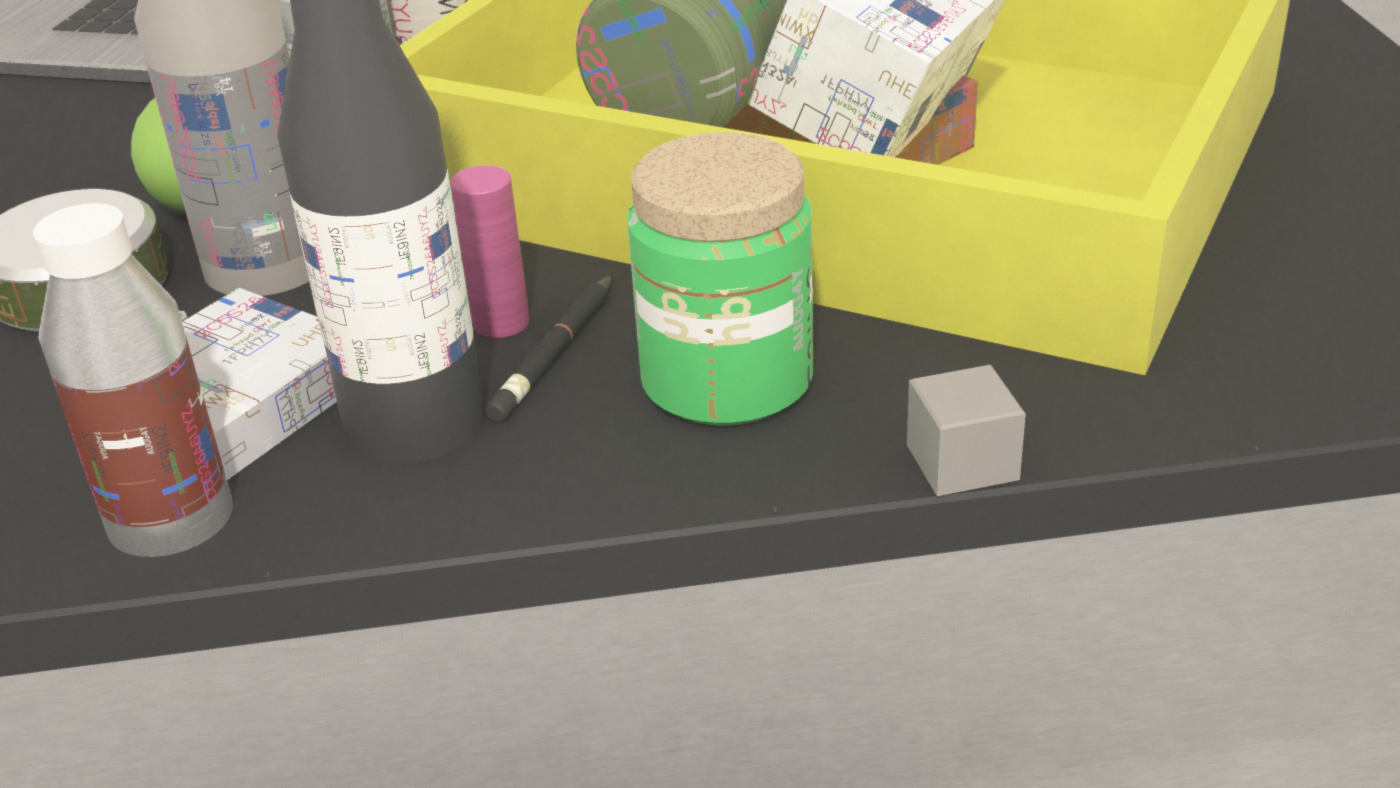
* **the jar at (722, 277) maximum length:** 0.119 meters
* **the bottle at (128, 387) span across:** 0.048 meters
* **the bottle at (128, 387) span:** 0.138 meters
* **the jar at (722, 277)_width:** 0.072 meters
